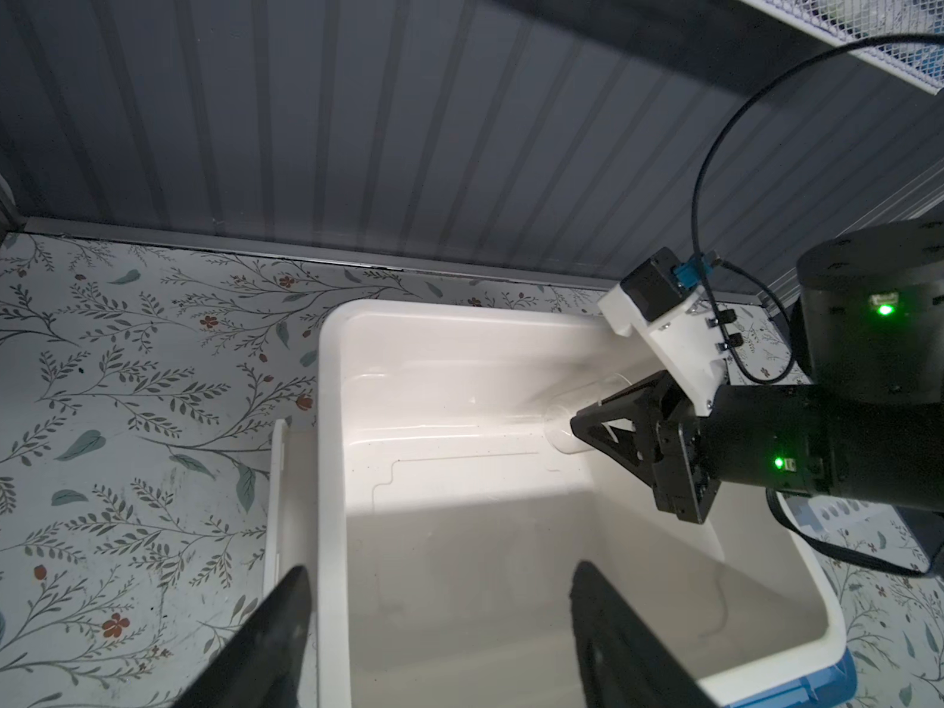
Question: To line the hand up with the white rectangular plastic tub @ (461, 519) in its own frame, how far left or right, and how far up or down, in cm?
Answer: It's 2.4 cm right and 21.6 cm down in the gripper's frame.

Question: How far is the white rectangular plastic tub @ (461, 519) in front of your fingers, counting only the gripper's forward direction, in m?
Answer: About 0.219 m.

